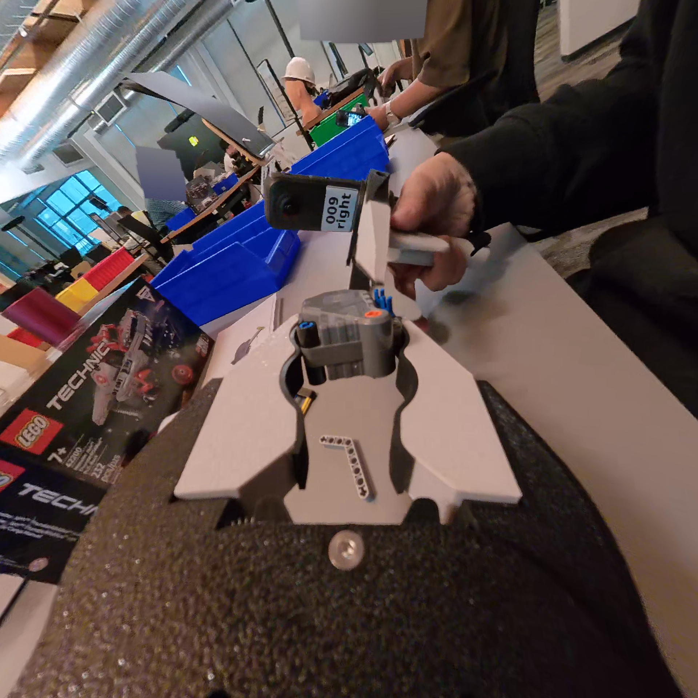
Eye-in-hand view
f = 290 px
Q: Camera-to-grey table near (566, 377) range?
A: About 0.181 metres.
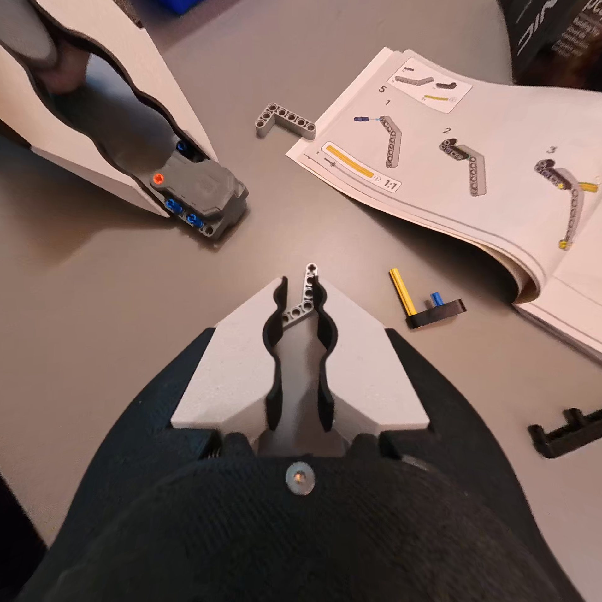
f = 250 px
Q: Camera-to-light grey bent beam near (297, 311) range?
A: About 0.160 metres.
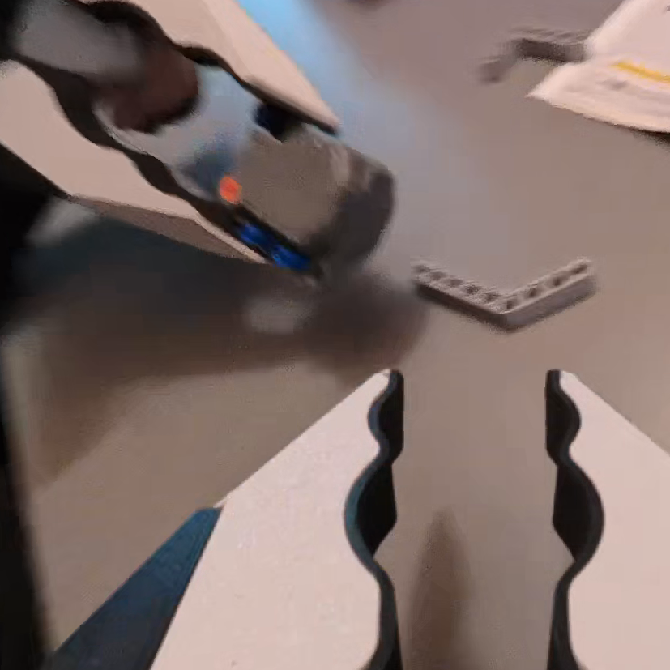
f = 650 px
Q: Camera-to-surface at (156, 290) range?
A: About 0.320 metres.
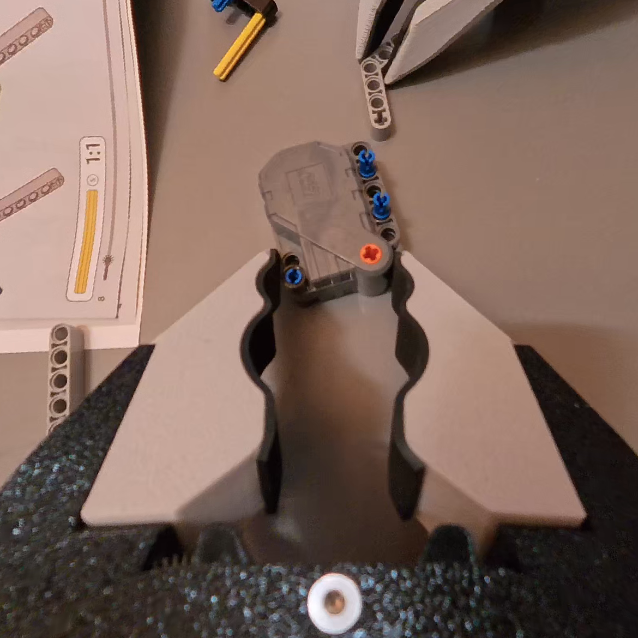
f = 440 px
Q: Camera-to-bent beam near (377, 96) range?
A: About 0.162 metres.
